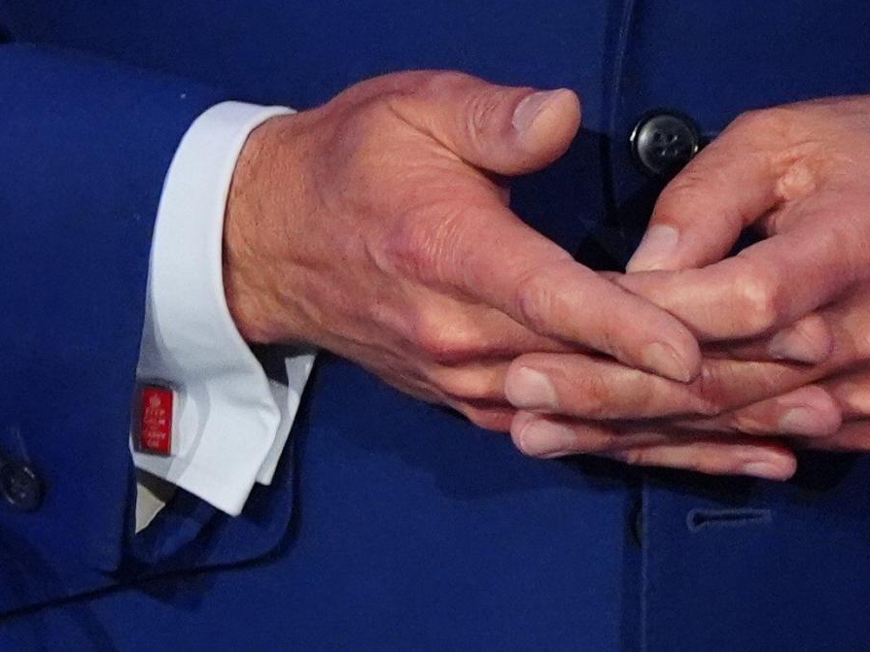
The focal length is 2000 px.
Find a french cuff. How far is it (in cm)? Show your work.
Position in the image: (207, 333)
Edges: (199, 117), (225, 511)
Apparent span = √((225 − 199)² + (511 − 117)²) = 395 px
Real span ≈ 12.1 cm
Distance from the camera = focal length × real span ÷ apparent span = 2000 × 12.1 ÷ 395 = 61.3 cm
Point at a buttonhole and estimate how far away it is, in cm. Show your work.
Position in the image: (726, 518)
Edges: (687, 520), (771, 516)
Apparent span = √((771 − 687)² + (520 − 516)²) = 84 px
Real span ≈ 2.6 cm
Distance from the camera = focal length × real span ÷ apparent span = 2000 × 2.6 ÷ 84 = 61.9 cm
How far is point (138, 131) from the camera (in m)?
0.588
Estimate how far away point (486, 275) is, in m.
0.529
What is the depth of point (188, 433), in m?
0.636
